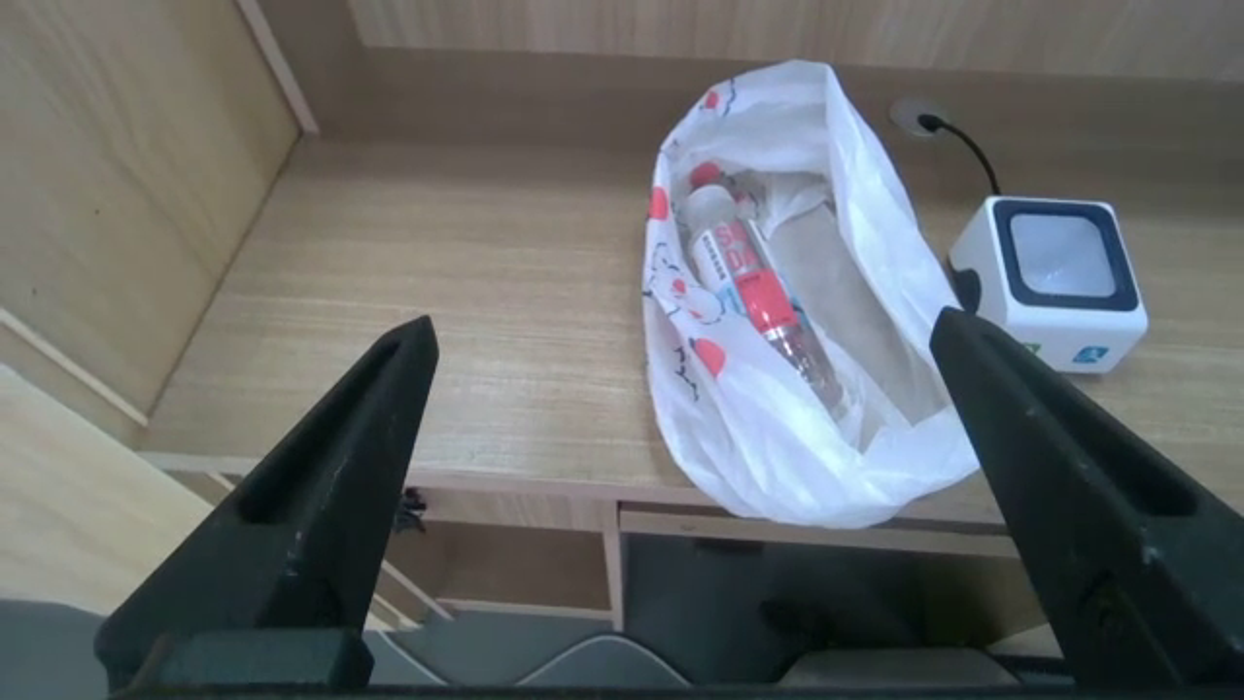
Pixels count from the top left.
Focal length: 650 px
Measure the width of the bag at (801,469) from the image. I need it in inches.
It measures about 7.7 in.

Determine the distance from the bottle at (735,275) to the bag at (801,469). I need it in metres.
They're about 0.148 m apart.

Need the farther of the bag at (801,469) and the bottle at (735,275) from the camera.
The bottle is further away.

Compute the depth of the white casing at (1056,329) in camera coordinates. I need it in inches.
Maybe 16.1 in.

